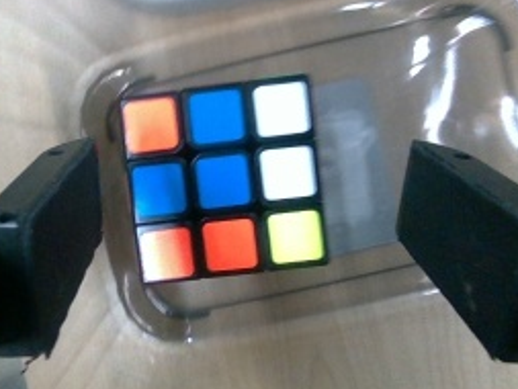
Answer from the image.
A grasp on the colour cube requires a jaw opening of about 5.5 cm.
